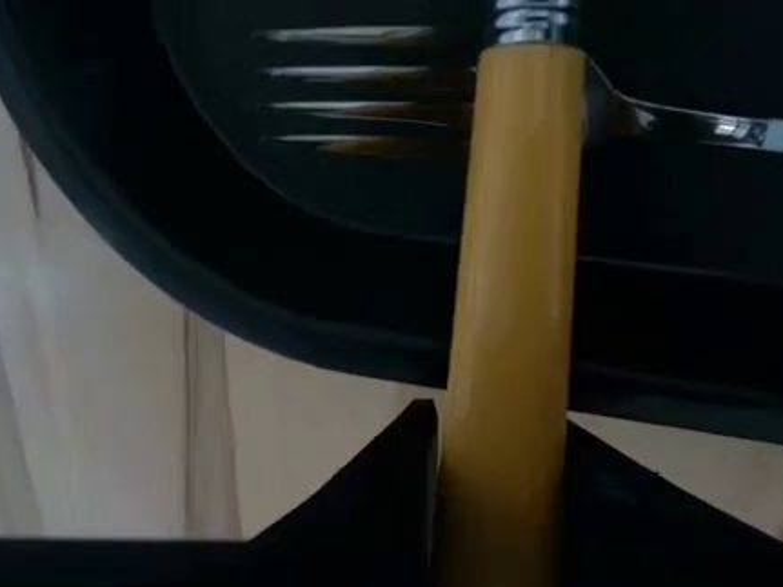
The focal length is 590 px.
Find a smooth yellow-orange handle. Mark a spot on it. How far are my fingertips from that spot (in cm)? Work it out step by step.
Where the fingertips would meet: at (491, 436), depth ~ 11.0 cm
Smooth yellow-orange handle: at (509, 328), depth ~ 8.4 cm
Ahead = object depth - fingertip depth = 8.4 - 11.0 = -2.6 cm
Right of the fingertips ~ 0.0 cm
Down from the fingertips ~ -2.0 cm
Total distance = sqrt(ahead**2 + right**2 + down**2) = sqrt((-2.6)**2 + 0.0**2 + (-2.0)**2) = 3.3 cm
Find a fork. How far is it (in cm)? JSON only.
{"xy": [351, 109], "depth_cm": 11.3}
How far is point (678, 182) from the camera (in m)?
0.106
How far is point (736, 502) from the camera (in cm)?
13.5
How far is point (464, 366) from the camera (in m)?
0.085
